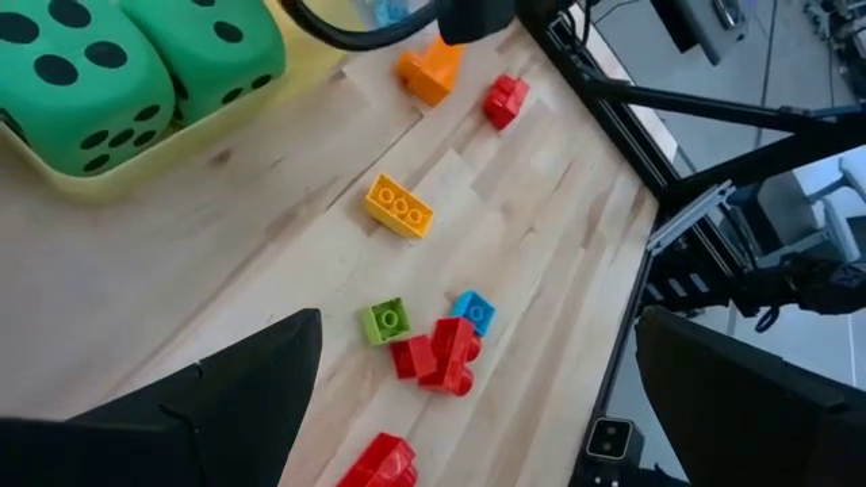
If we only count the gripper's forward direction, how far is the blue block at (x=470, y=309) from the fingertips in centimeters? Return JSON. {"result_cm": 26.7}
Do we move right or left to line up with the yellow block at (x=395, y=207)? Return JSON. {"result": "left"}
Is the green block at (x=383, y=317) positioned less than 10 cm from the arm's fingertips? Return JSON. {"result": false}
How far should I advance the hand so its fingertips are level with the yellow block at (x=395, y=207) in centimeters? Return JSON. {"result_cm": 28.3}
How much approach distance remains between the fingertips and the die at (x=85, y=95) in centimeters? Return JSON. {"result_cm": 13.9}
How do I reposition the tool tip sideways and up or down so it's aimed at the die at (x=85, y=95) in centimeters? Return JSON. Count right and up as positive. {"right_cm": -19.1, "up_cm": 5.3}
